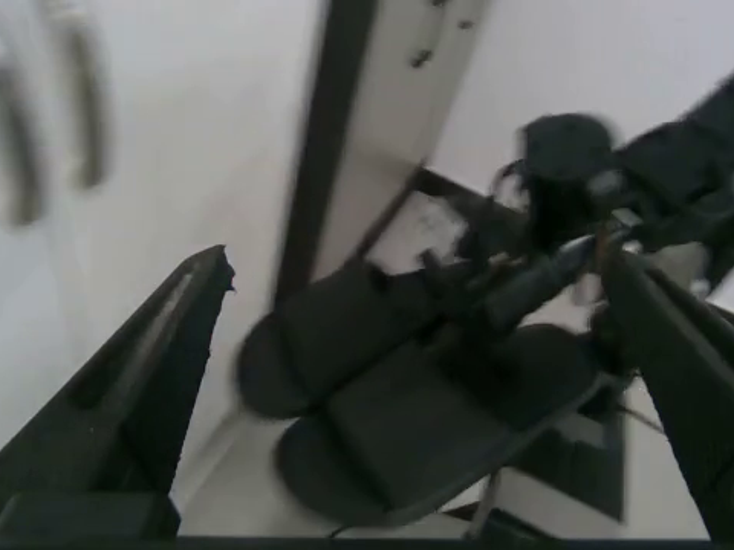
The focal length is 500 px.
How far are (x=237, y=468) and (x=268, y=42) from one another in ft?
1.820

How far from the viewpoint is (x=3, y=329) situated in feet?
0.761

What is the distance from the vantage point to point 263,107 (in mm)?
405

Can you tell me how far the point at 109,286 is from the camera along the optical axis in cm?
29.0

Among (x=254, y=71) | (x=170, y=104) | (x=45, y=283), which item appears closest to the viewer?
(x=45, y=283)

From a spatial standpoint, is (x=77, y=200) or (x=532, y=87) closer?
(x=77, y=200)

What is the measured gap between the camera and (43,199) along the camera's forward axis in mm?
235

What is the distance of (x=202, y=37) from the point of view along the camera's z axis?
12.46 inches

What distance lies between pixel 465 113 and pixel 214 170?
3.099 feet

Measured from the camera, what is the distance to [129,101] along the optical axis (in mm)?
270

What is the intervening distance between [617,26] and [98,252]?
106.1 centimetres

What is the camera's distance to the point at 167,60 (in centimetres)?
29.1

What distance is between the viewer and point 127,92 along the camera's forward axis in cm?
26.8

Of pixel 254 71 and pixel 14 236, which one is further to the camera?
pixel 254 71

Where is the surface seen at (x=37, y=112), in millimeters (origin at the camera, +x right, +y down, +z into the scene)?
(-143, -70, 221)

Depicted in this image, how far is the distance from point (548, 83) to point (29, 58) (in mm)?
1075

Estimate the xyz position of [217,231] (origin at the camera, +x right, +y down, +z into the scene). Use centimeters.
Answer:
(-11.4, -3.3, 38.7)
